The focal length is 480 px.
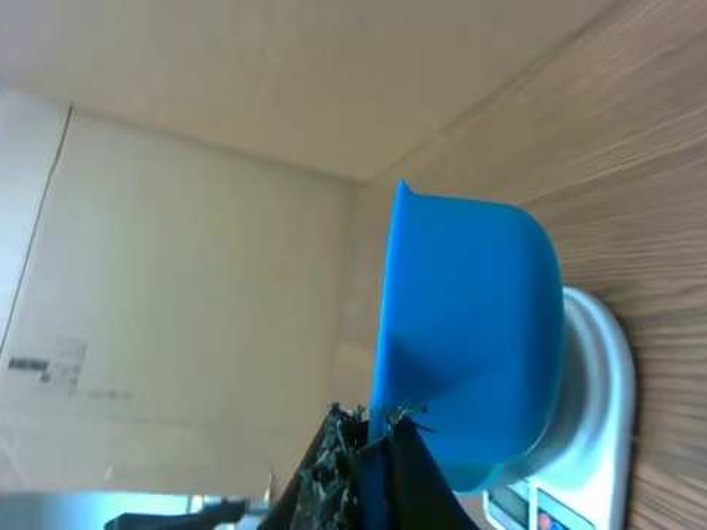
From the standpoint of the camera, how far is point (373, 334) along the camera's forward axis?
2.818 feet

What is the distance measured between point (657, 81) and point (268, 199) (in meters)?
0.830

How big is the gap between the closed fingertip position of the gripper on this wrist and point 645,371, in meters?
0.295

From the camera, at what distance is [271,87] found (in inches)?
27.68

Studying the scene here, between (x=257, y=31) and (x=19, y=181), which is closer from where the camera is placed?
(x=257, y=31)

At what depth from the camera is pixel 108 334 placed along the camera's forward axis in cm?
98.8

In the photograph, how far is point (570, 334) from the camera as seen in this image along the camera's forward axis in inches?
12.84

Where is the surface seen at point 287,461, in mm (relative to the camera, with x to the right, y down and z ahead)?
(-152, 462, 1132)

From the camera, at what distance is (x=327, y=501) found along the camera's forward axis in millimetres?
60

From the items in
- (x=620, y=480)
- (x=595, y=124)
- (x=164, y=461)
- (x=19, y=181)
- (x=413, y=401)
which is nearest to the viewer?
(x=413, y=401)

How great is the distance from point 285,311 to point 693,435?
0.901 m

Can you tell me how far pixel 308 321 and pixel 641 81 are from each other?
0.874 m

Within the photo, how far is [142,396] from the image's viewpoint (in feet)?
3.345

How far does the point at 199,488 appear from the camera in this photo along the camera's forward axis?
1.082m

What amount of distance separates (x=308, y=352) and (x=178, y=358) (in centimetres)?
28.0

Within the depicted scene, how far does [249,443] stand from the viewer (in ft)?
3.618

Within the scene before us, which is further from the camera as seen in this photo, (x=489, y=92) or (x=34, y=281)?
(x=34, y=281)

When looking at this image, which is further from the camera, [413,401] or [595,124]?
[595,124]

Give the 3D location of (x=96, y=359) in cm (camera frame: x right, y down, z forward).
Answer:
(-51.3, 19.0, 98.5)

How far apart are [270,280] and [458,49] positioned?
699 millimetres

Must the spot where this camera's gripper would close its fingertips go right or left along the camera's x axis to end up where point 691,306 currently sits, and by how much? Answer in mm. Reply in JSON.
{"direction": "right", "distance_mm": 210}

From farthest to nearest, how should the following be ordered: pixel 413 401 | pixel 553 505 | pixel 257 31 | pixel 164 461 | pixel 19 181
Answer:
pixel 164 461 > pixel 19 181 > pixel 257 31 > pixel 553 505 > pixel 413 401

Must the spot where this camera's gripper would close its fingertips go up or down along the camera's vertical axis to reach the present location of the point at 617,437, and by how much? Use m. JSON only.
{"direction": "down", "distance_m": 0.080}

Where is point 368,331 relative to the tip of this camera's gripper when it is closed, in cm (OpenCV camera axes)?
(2.5, 9.0, 79.5)

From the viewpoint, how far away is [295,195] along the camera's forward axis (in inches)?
42.79

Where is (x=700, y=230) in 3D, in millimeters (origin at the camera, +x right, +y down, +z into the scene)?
(224, -22, 293)

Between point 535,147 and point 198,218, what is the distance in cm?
74.0
